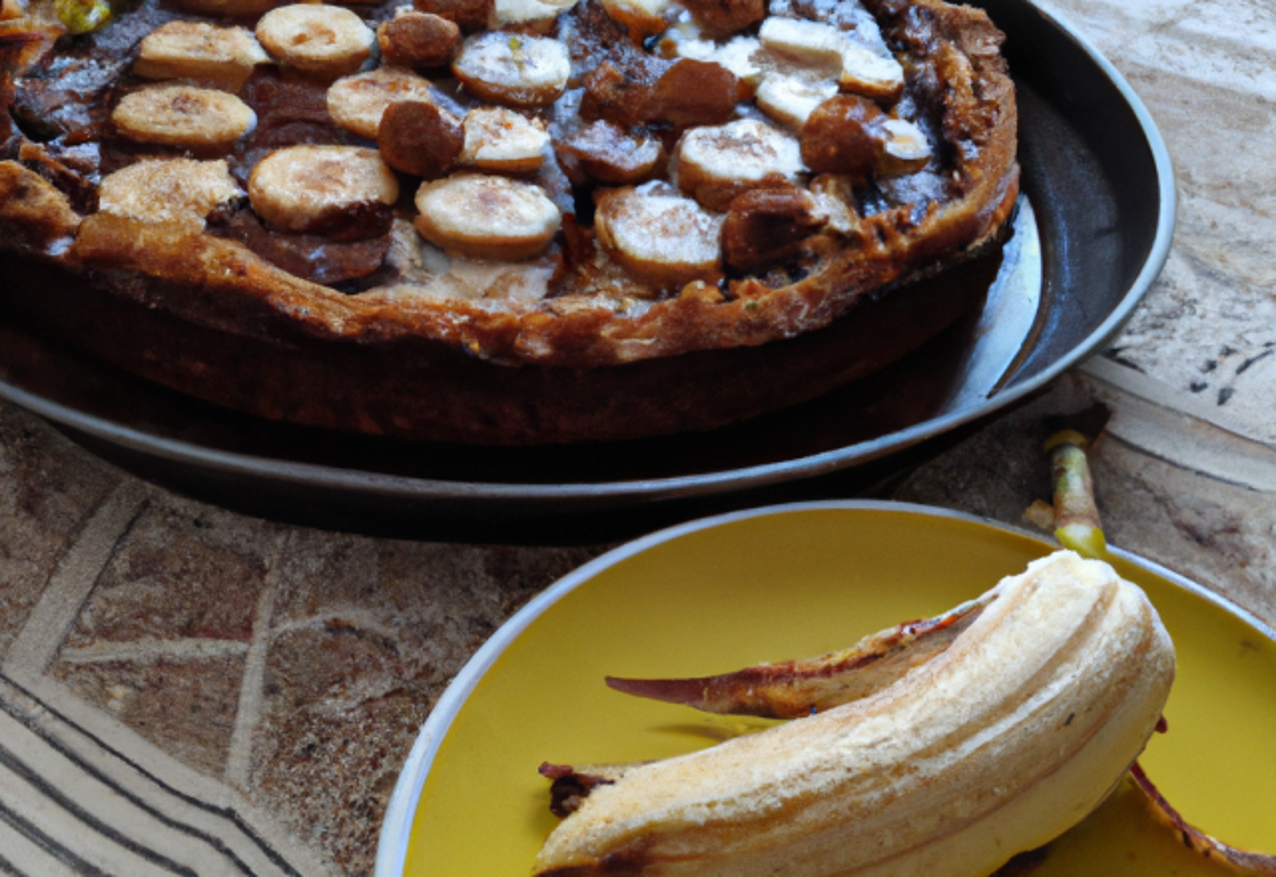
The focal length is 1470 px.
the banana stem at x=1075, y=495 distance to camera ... 13.1 in
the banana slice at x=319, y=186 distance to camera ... 12.9 in
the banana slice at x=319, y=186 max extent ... 1.3 in
